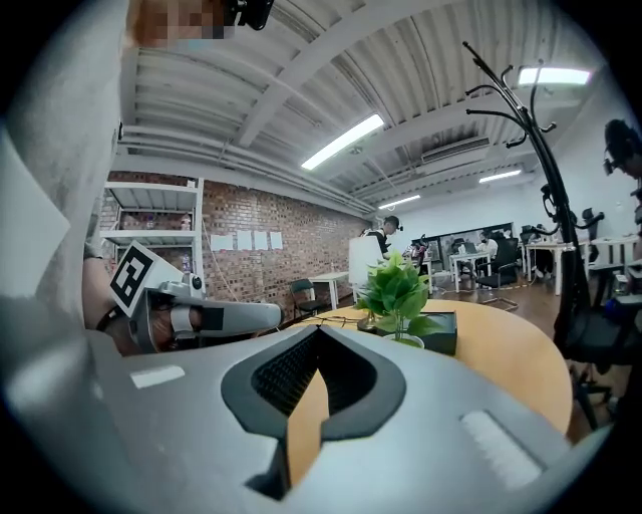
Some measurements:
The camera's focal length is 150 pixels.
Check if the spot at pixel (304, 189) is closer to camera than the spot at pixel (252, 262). No
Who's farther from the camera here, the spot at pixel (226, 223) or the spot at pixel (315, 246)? spot at pixel (315, 246)
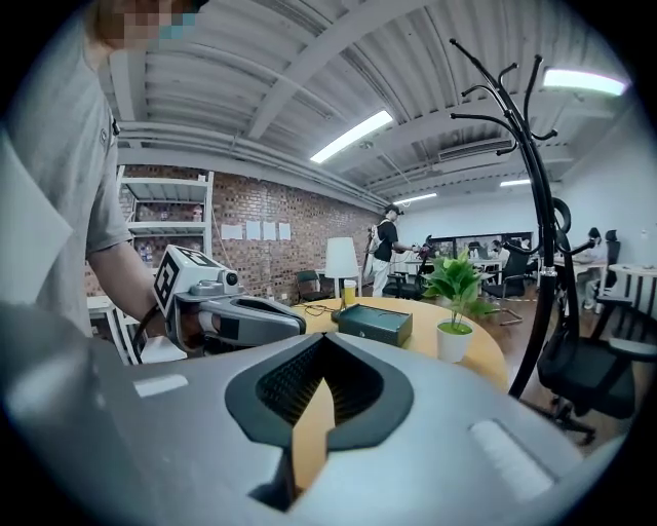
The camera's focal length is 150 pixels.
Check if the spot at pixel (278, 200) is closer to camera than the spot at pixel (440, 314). No
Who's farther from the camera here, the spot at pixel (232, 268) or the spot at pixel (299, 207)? spot at pixel (299, 207)
